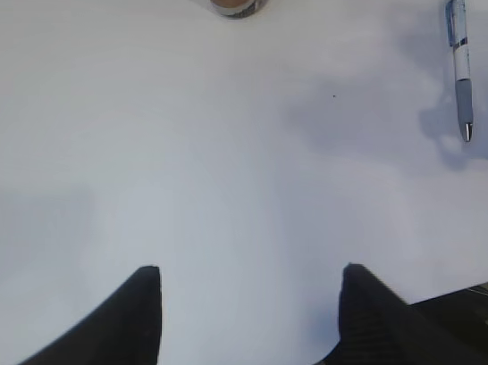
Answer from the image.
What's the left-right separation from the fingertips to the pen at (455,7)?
Right by 189 mm
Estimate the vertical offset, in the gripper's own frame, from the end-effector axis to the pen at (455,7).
Up by 76 mm
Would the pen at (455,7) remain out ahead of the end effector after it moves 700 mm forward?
Nope
